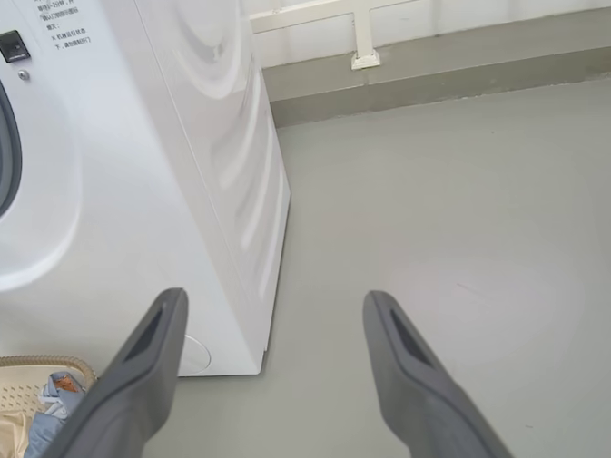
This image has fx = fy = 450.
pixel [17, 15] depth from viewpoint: 281 mm.
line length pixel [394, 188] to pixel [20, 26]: 646 mm.
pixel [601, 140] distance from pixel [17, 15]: 883 mm.
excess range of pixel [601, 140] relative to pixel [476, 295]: 189 mm.
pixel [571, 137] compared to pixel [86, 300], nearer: Pixel [86, 300].
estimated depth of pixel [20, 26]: 287 mm.
